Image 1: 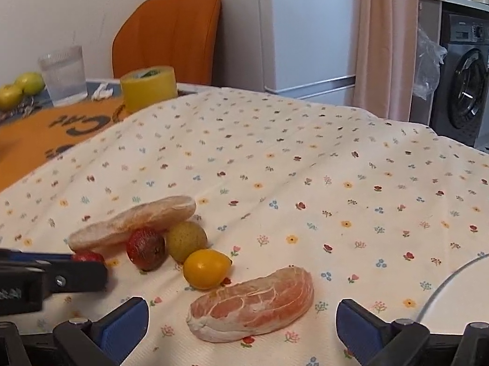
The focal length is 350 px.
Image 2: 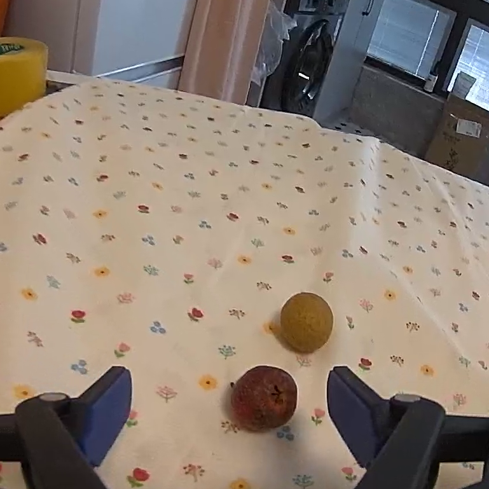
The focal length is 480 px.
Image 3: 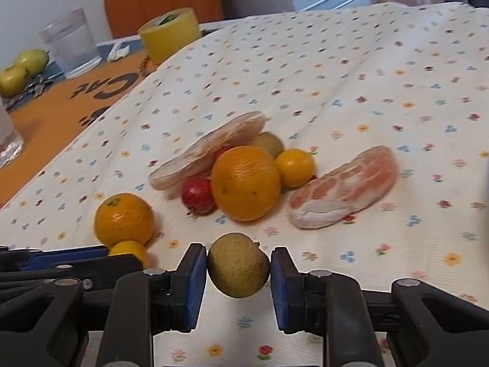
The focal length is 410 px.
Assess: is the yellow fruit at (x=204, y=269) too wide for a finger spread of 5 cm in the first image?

no

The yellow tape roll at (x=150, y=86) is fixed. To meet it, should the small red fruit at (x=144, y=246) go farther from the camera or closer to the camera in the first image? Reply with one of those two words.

farther

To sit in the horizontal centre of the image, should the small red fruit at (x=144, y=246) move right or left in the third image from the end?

right

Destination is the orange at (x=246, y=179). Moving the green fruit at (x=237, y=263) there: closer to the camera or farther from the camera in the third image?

farther

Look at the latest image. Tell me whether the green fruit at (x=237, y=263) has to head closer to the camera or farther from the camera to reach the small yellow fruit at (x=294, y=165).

farther

